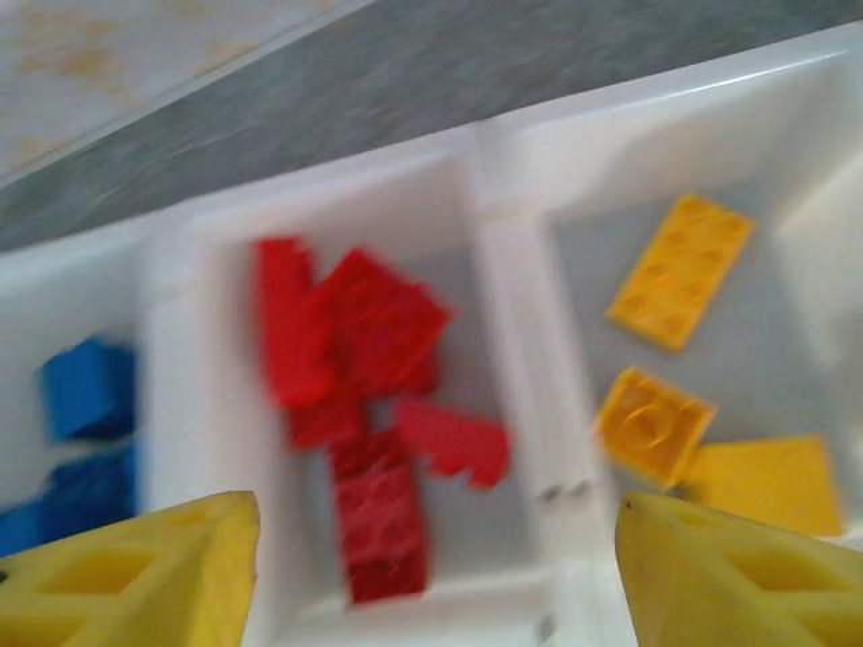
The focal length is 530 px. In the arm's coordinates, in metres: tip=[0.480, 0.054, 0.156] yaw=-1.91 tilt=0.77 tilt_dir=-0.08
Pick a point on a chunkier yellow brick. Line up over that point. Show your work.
Chunkier yellow brick: at (769, 481)
Where the gripper would land: (514, 493)
Gap right in the image ≈ 0.088 m
Gap up in the image ≈ 0.004 m
Image right, in the arm's axes = (cos(yaw), sin(yaw)) = (cos(-1.91), sin(-1.91)) = (-0.333, -0.943)
Image up, in the arm's axes = (-sin(yaw), cos(yaw)) = (0.943, -0.333)
Move = gap right × image right + gap up × image up = 0.088 × (-0.333, -0.943) + 0.004 × (0.943, -0.333) = (-0.026, -0.084) m
Goal = tip + move = (0.480, 0.054) + (-0.026, -0.084) = (0.454, -0.030) m
Length of the move = √((-0.026)² + (-0.084)²) = 0.088 m
Lined up already (within 0.02 m)? 0.088 ≥ 0.02, so no
